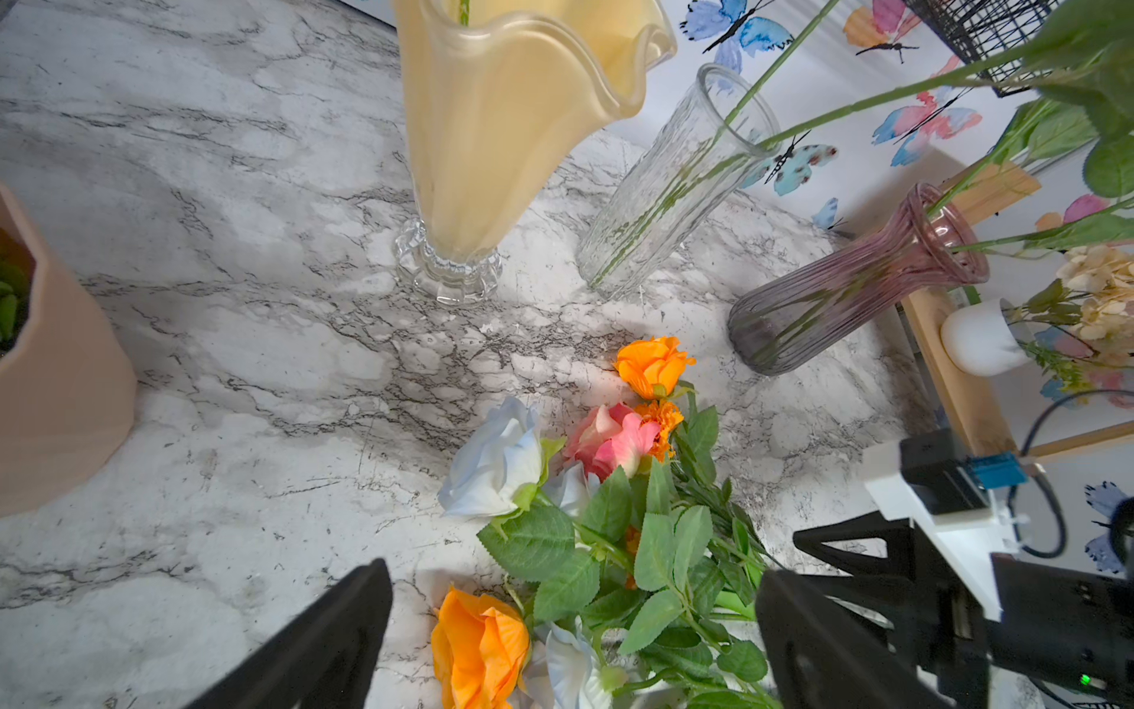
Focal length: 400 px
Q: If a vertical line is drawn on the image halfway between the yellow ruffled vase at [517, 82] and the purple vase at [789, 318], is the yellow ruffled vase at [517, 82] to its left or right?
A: left
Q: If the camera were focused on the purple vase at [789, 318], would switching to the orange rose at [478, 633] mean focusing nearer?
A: yes
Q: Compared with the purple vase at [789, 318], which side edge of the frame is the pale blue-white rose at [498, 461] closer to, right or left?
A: left
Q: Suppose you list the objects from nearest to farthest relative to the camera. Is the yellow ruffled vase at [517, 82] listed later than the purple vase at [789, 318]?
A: no
